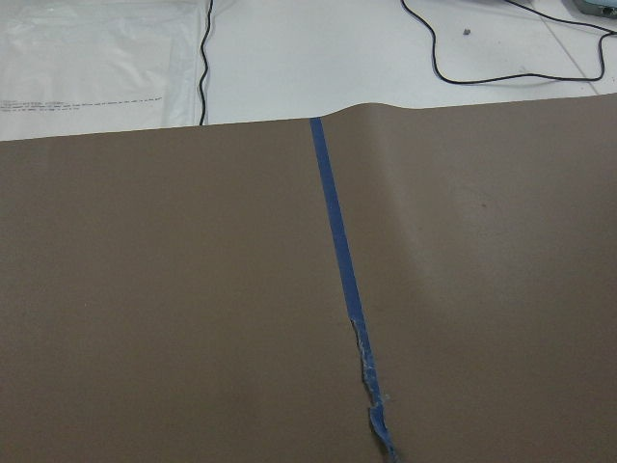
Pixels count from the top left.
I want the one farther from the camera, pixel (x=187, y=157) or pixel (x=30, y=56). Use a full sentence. Between pixel (x=187, y=157) and pixel (x=30, y=56), the object deeper in the scene is pixel (x=30, y=56).
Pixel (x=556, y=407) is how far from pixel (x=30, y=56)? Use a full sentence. The distance separating pixel (x=30, y=56) and pixel (x=556, y=407) is roughly 723 mm.
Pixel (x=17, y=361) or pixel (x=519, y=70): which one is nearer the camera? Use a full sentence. Between pixel (x=17, y=361) and pixel (x=519, y=70), the lens is nearest to pixel (x=17, y=361).
